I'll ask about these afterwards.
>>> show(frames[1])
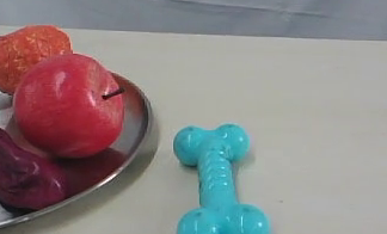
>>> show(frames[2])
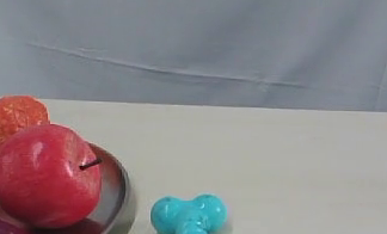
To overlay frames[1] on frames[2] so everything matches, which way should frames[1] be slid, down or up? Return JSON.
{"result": "down"}
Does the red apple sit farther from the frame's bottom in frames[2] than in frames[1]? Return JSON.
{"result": "no"}
